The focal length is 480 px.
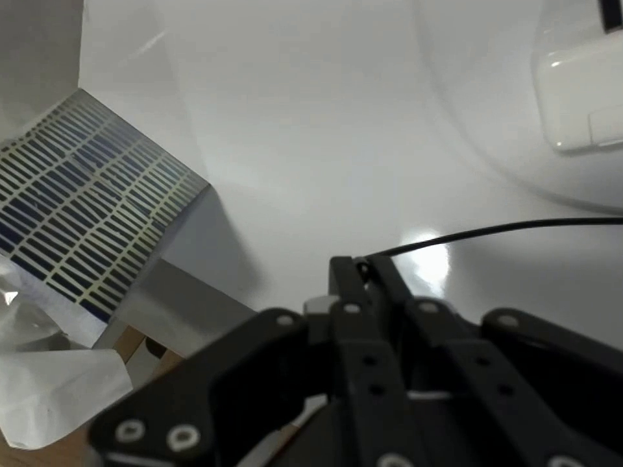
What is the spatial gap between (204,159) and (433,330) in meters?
0.244

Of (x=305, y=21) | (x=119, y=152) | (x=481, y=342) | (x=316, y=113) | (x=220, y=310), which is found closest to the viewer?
(x=481, y=342)

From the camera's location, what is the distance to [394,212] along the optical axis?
30.4 centimetres

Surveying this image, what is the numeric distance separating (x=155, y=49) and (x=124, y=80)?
0.119 feet

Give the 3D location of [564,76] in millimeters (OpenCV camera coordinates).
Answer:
(106, -66, 209)

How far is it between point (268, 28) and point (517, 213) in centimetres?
17.2

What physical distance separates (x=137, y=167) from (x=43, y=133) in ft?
0.192

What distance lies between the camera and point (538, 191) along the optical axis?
0.872 ft

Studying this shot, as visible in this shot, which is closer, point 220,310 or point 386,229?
point 386,229

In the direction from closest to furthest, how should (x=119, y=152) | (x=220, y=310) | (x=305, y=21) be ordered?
1. (x=305, y=21)
2. (x=119, y=152)
3. (x=220, y=310)

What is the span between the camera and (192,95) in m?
0.297

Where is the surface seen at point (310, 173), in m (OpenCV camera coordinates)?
(-0.001, -0.038, 0.305)

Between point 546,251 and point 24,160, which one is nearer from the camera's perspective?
point 24,160

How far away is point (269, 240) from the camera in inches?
13.96

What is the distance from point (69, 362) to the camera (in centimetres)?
26.2

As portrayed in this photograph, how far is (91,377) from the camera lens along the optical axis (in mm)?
267

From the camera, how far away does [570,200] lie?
0.263 metres

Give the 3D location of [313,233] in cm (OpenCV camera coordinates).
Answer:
(0.1, 0.0, 33.6)

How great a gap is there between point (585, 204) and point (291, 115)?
167 millimetres

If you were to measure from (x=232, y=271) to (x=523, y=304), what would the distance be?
0.707 ft

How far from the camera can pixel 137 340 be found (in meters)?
0.529

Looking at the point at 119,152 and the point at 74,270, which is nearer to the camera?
the point at 74,270

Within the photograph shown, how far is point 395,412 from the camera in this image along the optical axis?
82 mm
